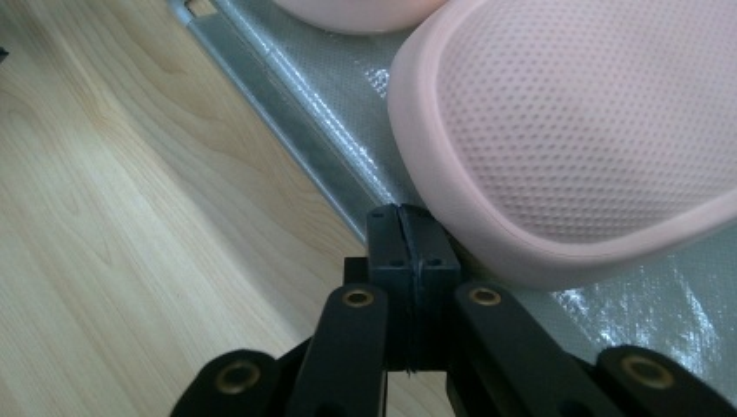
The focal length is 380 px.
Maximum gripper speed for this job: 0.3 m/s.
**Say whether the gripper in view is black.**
Yes, it is black.

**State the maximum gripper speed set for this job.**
The maximum gripper speed is 0.3 m/s.

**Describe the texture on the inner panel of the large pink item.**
Mesh with small dimples

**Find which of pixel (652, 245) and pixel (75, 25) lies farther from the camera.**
pixel (75, 25)

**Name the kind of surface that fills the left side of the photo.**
Light wood-grain surface

